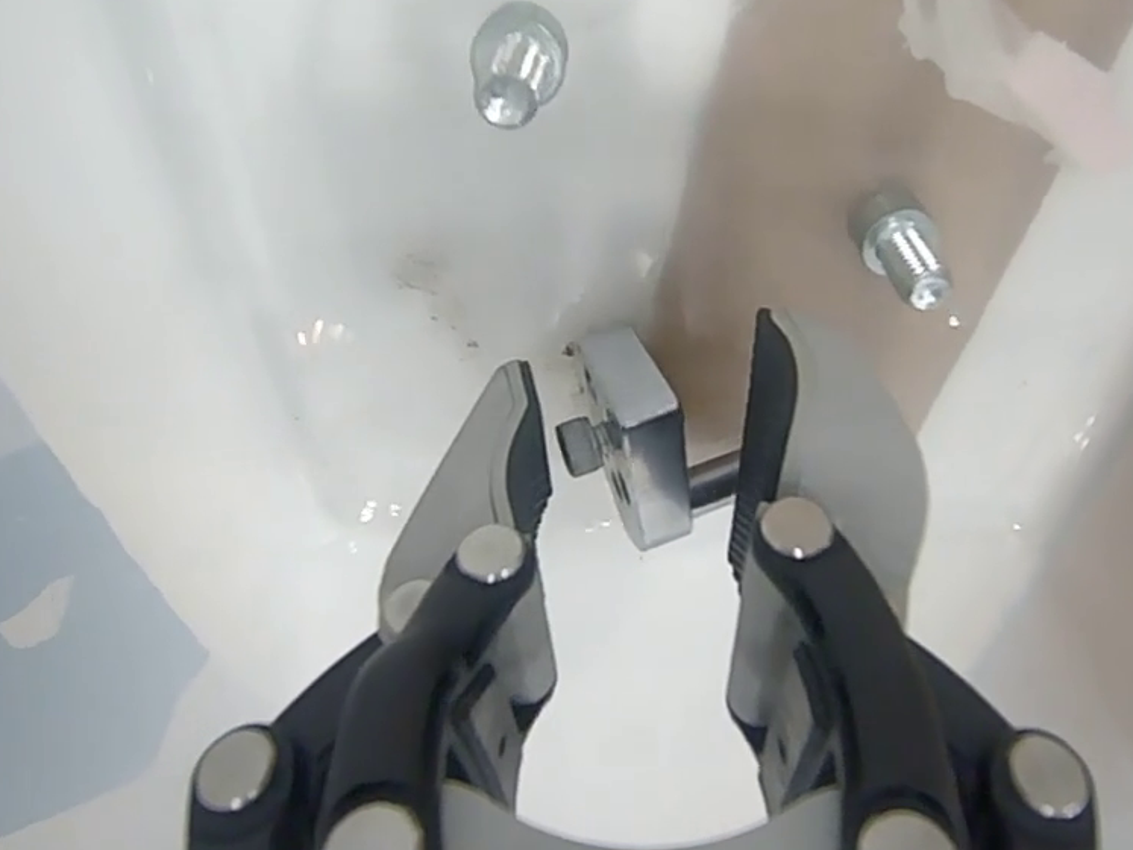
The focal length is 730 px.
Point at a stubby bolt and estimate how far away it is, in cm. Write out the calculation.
Pixel: (517, 62)
Edges: (518, 2), (518, 128)
Size in the image = 128 - 2 = 126 px
True size: about 1.6 cm
Depth = focal length * true size / size in the image = 730 * 1.6 / 126 = 9.3 cm
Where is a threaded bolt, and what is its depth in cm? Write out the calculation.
Pixel: (898, 240)
Edges: (873, 192), (931, 307)
Size in the image = sqrt((931 - 873)^2 + (307 - 192)^2) = 129 px
True size: about 2.3 cm
Depth = focal length * true size / size in the image = 730 * 2.3 / 129 = 13.0 cm
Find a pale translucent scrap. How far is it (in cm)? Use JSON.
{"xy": [1004, 56], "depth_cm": 10.5}
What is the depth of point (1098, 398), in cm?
15.3
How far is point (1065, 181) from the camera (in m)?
0.12
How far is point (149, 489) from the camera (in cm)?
14.5
